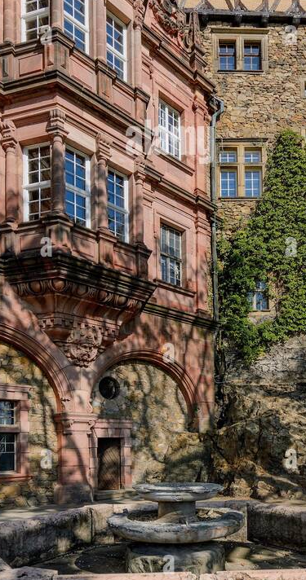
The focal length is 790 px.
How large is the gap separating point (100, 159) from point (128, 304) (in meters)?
2.99

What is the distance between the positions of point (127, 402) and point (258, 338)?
6715mm

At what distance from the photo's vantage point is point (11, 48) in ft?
47.2

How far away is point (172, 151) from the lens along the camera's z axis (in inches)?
818

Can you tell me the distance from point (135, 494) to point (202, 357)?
17.5ft

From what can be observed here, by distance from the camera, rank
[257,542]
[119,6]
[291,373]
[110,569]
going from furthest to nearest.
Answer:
1. [291,373]
2. [119,6]
3. [257,542]
4. [110,569]

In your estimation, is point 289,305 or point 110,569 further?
point 289,305

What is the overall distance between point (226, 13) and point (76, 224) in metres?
13.2

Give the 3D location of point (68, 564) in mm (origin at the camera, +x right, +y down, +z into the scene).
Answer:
(-919, 2955, 9085)

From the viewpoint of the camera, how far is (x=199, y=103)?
2204cm

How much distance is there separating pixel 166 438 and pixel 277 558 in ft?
30.7

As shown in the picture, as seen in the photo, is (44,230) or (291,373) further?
(291,373)

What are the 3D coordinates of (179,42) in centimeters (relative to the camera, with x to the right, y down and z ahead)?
(72, -683, 2107)

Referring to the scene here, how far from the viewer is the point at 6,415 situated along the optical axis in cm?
1413

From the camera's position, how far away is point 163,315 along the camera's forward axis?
61.9 feet

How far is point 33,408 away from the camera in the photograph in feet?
48.0

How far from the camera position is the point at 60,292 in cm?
1408

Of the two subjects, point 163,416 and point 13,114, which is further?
point 163,416

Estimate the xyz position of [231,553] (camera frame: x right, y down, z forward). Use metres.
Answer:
(0.93, 3.07, 9.75)

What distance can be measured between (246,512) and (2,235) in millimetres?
6538

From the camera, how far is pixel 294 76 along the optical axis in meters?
25.2

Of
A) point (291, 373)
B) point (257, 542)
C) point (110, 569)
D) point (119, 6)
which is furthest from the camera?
point (291, 373)

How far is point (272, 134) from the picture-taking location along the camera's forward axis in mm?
24645
